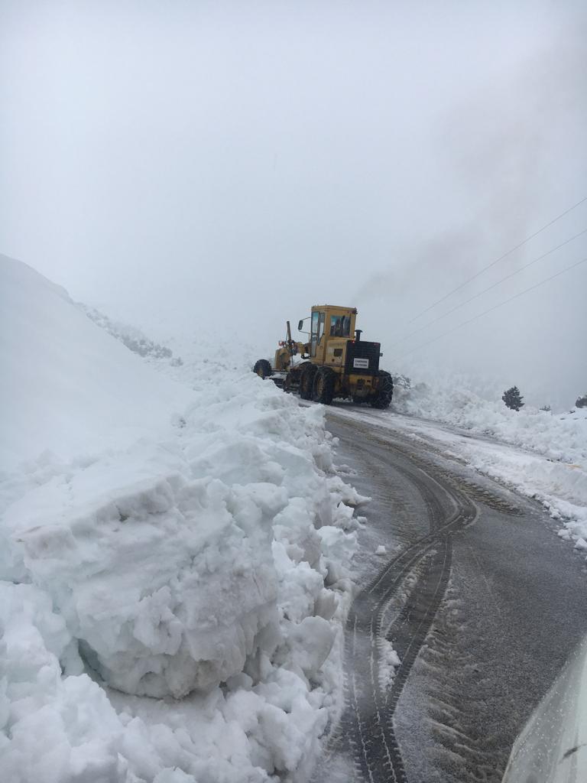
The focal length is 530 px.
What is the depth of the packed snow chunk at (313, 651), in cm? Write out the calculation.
Edge pixels: (313, 616), (313, 679)
Physical size ≈ 34.1 cm
Size in pixels = 679 − 616 = 63 px
Depth = focal length × physical size / size in pixels = 530 × 34.1 / 63 = 286.9 cm
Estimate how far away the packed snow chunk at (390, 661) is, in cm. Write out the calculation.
Edge pixels: (383, 637), (384, 692)
Physical size ≈ 32.8 cm
Size in pixels = √((384 − 383)² + (692 − 637)²) = 55 px
Depth = focal length × physical size / size in pixels = 530 × 32.8 / 55 = 316.1 cm
